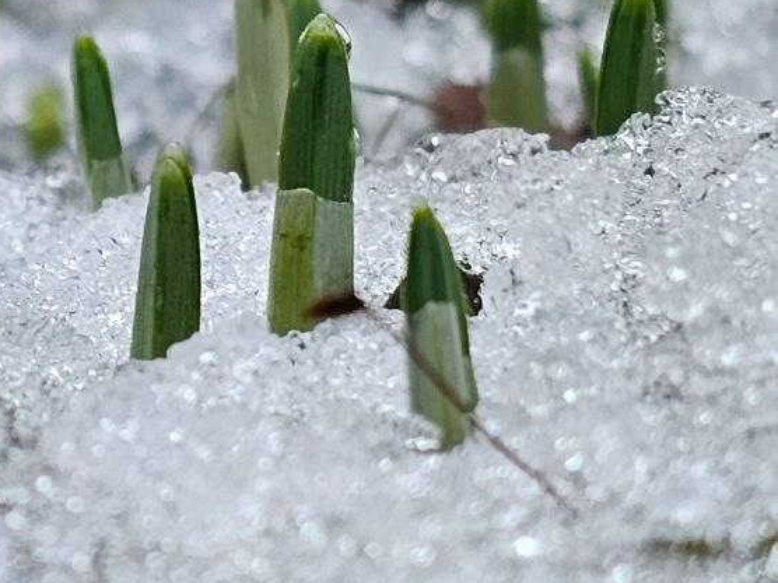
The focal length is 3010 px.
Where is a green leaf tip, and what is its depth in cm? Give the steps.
Pixel: (438, 332)
Edge pixels: (424, 204), (448, 448)
Size in the image = sqrt((448 - 424)^2 + (448 - 204)^2) = 245 px
Physical size: about 2.2 cm
Depth = focal length * physical size / size in the image = 3010 * 2.2 / 245 = 27.0 cm
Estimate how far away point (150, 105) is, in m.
0.382
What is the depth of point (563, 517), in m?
0.272
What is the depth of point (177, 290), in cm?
28.7
